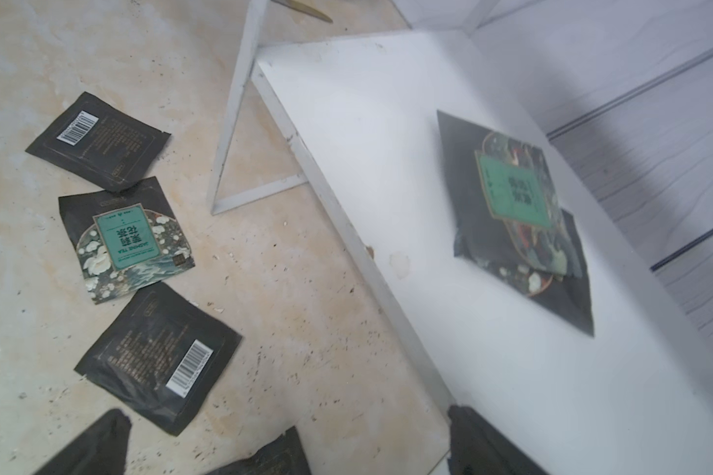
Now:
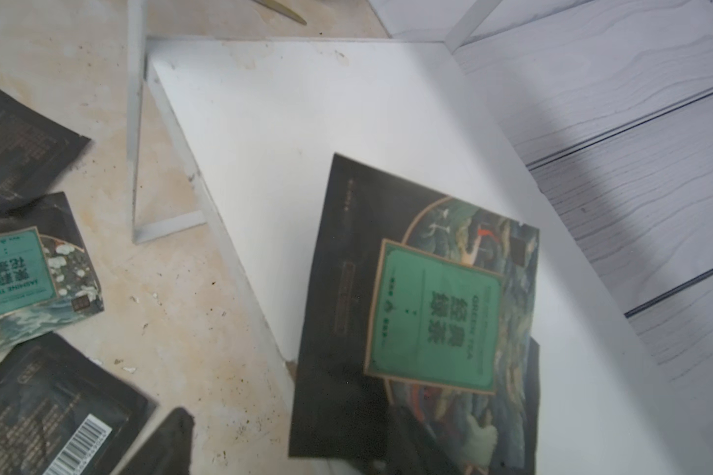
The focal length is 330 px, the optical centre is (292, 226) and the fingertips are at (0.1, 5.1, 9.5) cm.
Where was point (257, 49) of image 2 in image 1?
[321, 47]
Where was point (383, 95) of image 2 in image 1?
[414, 74]
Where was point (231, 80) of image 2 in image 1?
[307, 71]
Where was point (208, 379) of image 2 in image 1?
[278, 319]
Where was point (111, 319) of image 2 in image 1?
[201, 272]
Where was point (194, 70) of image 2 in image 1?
[284, 66]
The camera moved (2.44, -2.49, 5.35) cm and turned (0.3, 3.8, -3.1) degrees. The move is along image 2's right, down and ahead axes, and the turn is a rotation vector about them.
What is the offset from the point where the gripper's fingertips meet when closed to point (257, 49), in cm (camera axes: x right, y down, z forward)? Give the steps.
In image 1: (321, 47)
Lens distortion: small
With the camera's turn undone = (321, 47) rotated by (-0.3, -3.8, 3.1) degrees = (309, 51)
Shift in x = 309 − 257 = 52 px
Pixels from centre = 309 − 292 = 17 px
Depth = (focal length × move right − pixels from centre × move ahead) / shift = (330 × 2.44 − 17 × 5.35) / 52 = (805.2 − 90.95) / 52 = 714.25 / 52 = 13.7 cm
Right of the camera ≈ -1.4 cm
Down from the camera ≈ -6.9 cm
Offset = (right, down, depth) − fingertips = (-1.4, -6.9, 13.7) − (0.1, 5.1, 9.5) = (-1.5, -12.0, 4.2) cm
Is that point where the fingertips would close? no
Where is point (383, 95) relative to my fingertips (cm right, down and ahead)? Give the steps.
In image 1: (414, 74)
Lens distortion: small
With the camera's turn undone = (414, 74) rotated by (-0.3, -3.8, 3.1) degrees = (397, 86)
Shift in x = 397 − 383 = 14 px
Pixels from centre = 397 − 292 = 105 px
Depth = (focal length × move right − pixels from centre × move ahead) / shift = (330 × 2.44 − 105 × 5.35) / 14 = (805.2 − 561.75) / 14 = 243.45 / 14 = 17.4 cm
Right of the camera ≈ 4.8 cm
Down from the camera ≈ -6.5 cm
Offset = (right, down, depth) − fingertips = (4.8, -6.5, 17.4) − (0.1, 5.1, 9.5) = (4.7, -11.6, 7.9) cm
Is that point where the fingertips would close? no
